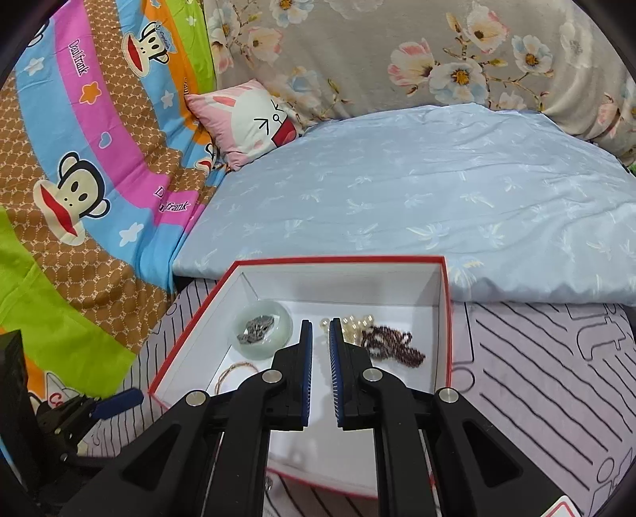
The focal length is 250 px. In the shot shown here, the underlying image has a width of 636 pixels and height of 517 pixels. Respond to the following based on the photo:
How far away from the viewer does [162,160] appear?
21.33 inches

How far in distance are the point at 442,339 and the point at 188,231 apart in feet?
1.59

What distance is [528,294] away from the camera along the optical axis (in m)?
0.17

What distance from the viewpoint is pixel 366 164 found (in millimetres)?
468

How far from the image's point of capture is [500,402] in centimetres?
13.3

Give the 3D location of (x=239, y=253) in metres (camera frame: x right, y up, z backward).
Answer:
(-0.113, 0.020, -0.339)

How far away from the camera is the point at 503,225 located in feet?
0.75

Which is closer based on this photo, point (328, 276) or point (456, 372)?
point (456, 372)

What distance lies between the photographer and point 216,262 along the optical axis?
13.53 inches

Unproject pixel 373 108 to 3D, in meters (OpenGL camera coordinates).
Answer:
(0.207, 0.605, -0.783)

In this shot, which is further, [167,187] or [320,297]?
[167,187]

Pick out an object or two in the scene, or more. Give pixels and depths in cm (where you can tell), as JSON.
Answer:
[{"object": "dark bead bracelet", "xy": [392, 345]}, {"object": "red box", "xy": [447, 318], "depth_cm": 14.8}]

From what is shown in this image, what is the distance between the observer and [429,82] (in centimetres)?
62.2

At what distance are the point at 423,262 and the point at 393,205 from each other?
15.1 centimetres

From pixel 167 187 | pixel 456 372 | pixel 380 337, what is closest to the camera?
pixel 456 372

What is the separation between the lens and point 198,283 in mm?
381

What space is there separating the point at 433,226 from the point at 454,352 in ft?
0.49

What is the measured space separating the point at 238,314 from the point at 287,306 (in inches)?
2.32
